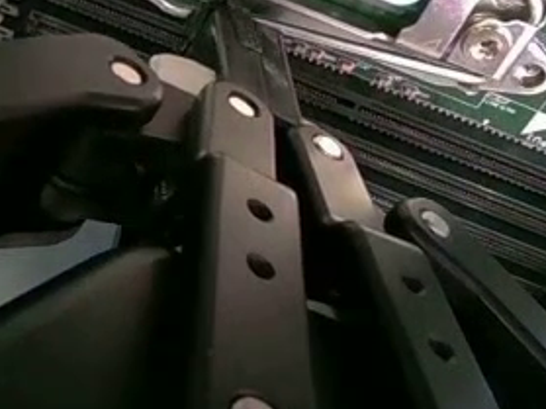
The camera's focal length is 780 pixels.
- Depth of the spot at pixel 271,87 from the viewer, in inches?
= 5.5
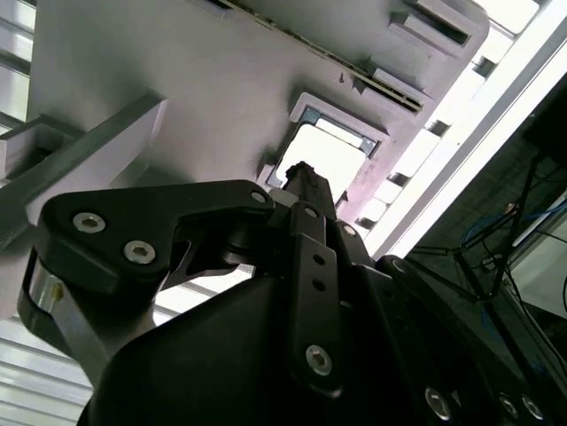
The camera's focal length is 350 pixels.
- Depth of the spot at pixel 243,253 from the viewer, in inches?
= 4.5
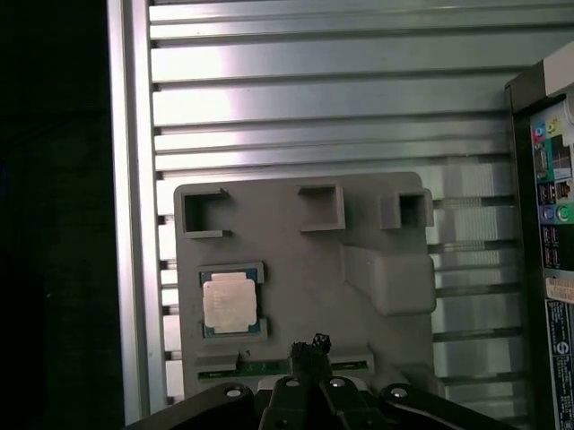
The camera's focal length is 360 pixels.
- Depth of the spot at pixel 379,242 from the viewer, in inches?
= 12.3
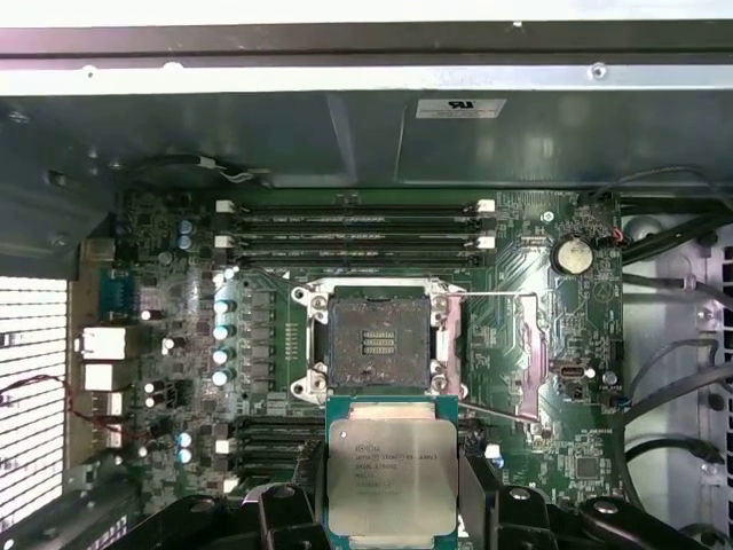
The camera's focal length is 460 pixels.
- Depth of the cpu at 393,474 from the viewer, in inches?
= 5.9
